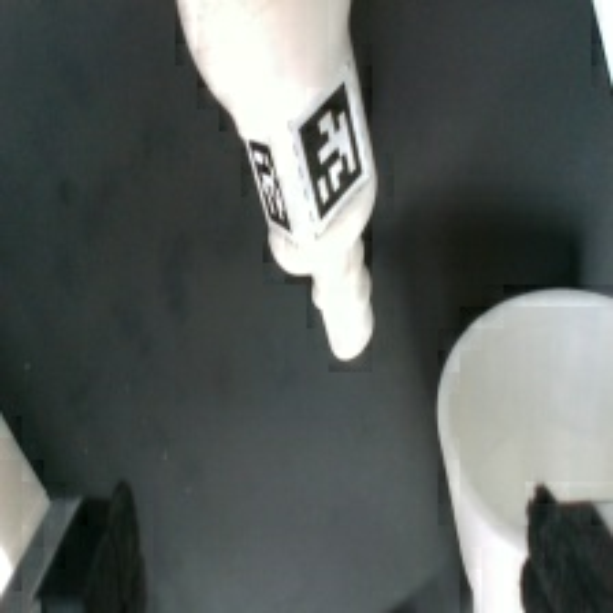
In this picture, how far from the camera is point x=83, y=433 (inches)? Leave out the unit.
9.0
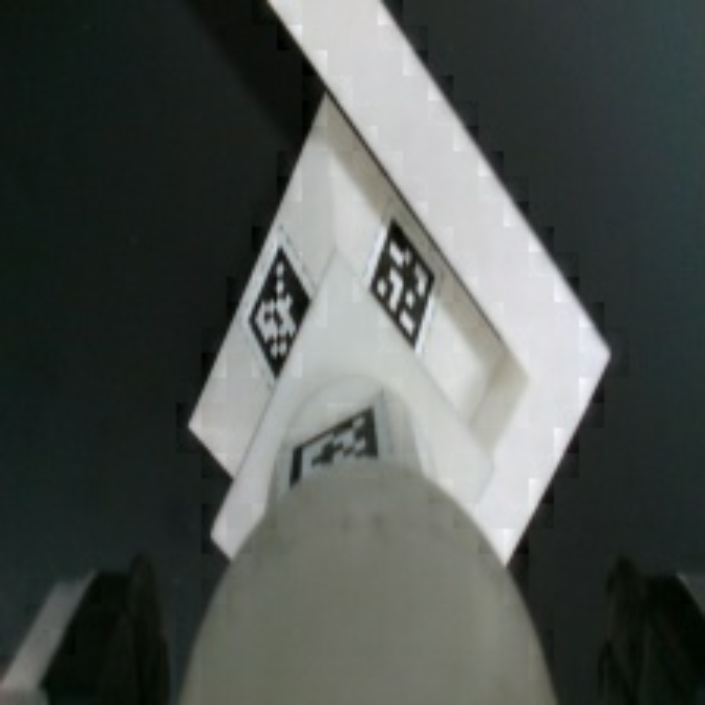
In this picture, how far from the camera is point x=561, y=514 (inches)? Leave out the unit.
8.3
